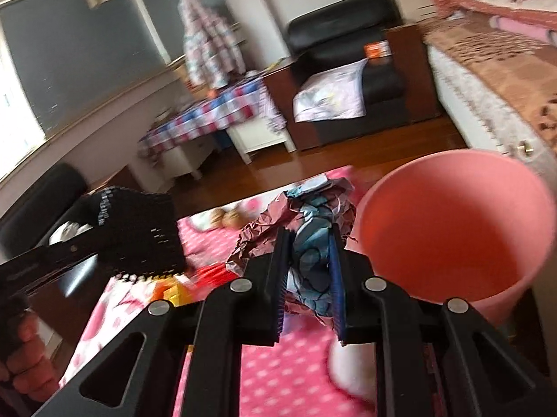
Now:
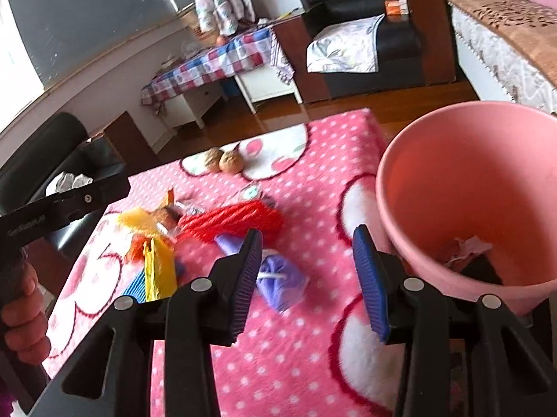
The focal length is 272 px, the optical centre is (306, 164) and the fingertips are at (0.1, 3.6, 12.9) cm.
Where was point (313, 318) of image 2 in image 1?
[310, 339]
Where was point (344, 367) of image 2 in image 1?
[336, 372]
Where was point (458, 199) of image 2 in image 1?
[434, 235]
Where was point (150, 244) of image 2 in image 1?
[171, 291]
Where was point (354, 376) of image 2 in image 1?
[344, 378]
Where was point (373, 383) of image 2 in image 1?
[359, 382]
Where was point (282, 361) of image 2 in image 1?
[287, 373]
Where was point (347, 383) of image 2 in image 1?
[338, 383]
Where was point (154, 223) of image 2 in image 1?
[173, 273]
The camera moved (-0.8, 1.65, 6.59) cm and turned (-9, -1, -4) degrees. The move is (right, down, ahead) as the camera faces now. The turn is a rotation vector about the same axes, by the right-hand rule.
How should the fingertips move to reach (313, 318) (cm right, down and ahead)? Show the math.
In image 1: (310, 339)
Lens distortion: too large to triangulate
Estimated depth ≈ 18.0 cm
Right of the camera ≈ 0.5 cm
Down from the camera ≈ 11.6 cm
From the fingertips = (right, down, depth) - fingertips = (0.5, 11.6, 18.0) - (0.1, 3.6, 12.9) = (0.4, 8.0, 5.1) cm
Is that point where the fingertips would close? no
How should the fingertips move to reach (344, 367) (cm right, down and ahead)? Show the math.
In image 1: (336, 372)
Lens distortion: too large to triangulate
Estimated depth ≈ 13.8 cm
Right of the camera ≈ 2.5 cm
Down from the camera ≈ 13.1 cm
From the fingertips = (right, down, depth) - fingertips = (2.5, 13.1, 13.8) - (0.1, 3.6, 12.9) = (2.4, 9.5, 0.9) cm
Is that point where the fingertips would close? no
